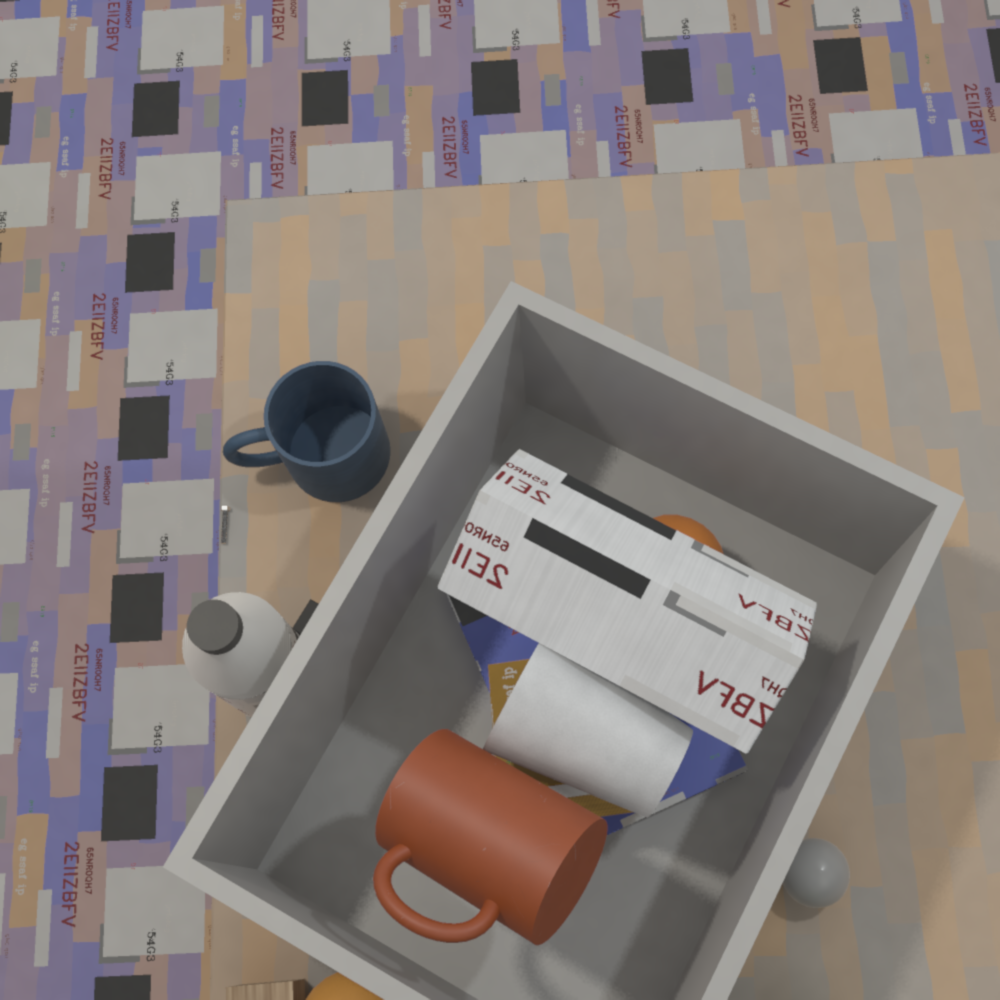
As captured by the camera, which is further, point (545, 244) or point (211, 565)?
point (211, 565)

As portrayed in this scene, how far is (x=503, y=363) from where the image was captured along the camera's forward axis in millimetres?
875

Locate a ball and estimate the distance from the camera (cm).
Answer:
(817, 874), 85.2 cm

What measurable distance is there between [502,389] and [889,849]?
1.302 feet

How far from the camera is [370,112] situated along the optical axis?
2.138 meters

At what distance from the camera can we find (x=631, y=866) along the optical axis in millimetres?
898

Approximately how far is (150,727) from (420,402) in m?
1.032

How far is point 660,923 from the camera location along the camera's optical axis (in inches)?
34.89

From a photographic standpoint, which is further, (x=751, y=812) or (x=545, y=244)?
(x=545, y=244)

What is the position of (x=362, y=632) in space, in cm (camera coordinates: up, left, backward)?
(-8.4, 8.8, -86.7)

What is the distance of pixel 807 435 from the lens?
0.805 metres

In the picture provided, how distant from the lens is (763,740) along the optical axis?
3.011 ft

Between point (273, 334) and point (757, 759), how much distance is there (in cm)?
47.0

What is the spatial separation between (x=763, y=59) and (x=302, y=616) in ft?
5.011

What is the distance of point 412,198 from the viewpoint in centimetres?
105.5

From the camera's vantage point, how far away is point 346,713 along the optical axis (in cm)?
93.4

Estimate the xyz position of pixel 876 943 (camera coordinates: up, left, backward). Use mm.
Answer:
(-287, -243, -879)

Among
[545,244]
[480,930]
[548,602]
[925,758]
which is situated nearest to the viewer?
[480,930]
